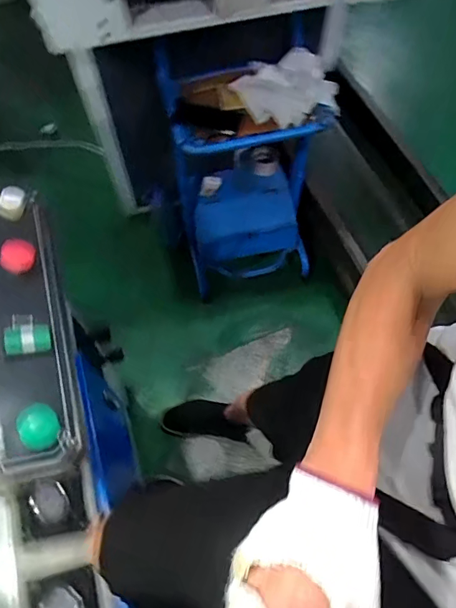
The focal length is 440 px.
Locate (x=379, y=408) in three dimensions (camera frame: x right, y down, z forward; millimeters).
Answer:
(124, 85, 360)

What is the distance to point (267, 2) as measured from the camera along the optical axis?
813 mm

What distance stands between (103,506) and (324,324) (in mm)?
1020

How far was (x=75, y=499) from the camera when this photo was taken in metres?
0.634

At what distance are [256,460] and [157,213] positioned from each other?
3.077 ft

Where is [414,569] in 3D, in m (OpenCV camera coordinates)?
(0.175, 0.249, 0.412)

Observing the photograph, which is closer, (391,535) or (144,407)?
(391,535)

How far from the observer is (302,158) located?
1.417 metres

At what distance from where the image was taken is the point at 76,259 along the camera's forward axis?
214.0 cm

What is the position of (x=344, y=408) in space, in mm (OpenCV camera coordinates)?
(97, 87, 365)

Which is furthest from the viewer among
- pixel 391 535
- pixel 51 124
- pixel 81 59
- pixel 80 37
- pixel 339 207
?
pixel 51 124

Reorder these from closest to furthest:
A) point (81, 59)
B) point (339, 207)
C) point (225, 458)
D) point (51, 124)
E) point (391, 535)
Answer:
point (391, 535) → point (81, 59) → point (225, 458) → point (339, 207) → point (51, 124)

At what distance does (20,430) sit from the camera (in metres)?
0.476

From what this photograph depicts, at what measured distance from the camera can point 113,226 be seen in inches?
77.31

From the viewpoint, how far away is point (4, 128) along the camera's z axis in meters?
1.905

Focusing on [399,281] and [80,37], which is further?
[80,37]

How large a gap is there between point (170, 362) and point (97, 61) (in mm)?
855

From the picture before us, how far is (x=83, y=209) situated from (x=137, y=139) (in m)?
0.667

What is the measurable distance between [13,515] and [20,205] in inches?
16.47

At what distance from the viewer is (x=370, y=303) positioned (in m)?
0.376

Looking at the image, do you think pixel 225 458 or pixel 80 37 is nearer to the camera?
pixel 80 37

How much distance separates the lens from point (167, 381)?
136.3 cm

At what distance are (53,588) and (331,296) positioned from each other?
121.6 centimetres
